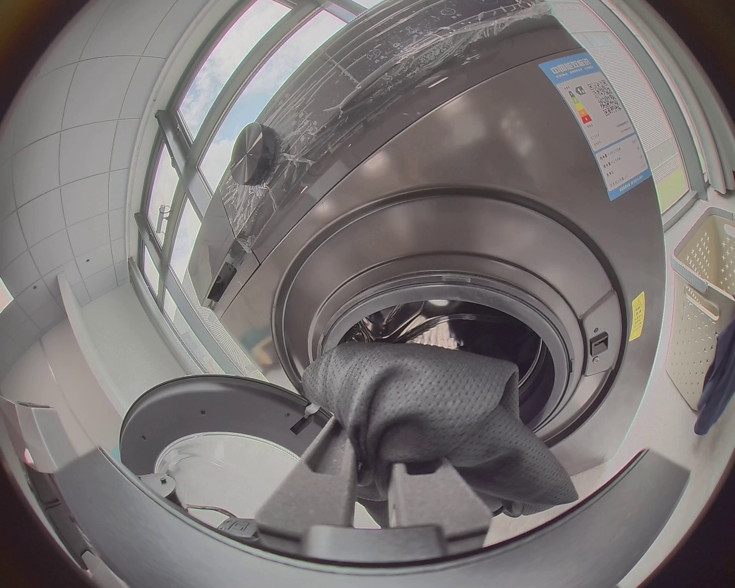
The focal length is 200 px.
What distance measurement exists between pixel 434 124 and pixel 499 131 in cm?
4.4

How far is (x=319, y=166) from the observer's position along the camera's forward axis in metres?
0.139

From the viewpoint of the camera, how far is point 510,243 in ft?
0.420

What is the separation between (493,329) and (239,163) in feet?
1.735

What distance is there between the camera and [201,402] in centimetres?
20.8

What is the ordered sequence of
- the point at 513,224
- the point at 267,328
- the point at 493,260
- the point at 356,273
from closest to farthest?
the point at 513,224 < the point at 493,260 < the point at 356,273 < the point at 267,328

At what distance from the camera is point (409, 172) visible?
0.125 metres

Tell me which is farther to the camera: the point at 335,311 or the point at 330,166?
the point at 335,311

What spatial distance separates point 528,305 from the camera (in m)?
0.139

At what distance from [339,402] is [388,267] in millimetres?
123

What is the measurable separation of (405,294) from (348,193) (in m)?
0.096

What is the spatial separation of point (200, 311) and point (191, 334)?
0.559 metres

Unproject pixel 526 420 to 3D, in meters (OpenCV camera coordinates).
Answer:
(0.222, 0.178, 0.200)

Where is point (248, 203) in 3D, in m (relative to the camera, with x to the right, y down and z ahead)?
(-0.121, -0.091, 0.172)

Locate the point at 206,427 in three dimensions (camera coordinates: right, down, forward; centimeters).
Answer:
(-23.8, 19.8, 20.4)

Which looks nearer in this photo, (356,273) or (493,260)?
(493,260)

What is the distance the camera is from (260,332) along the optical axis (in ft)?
0.911

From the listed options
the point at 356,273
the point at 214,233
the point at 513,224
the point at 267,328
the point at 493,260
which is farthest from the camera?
the point at 267,328

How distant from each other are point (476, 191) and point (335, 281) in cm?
14.6

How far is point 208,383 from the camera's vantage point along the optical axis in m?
0.226

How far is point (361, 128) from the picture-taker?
0.383 ft

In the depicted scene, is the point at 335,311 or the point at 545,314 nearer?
the point at 545,314

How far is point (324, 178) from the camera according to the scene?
0.143m
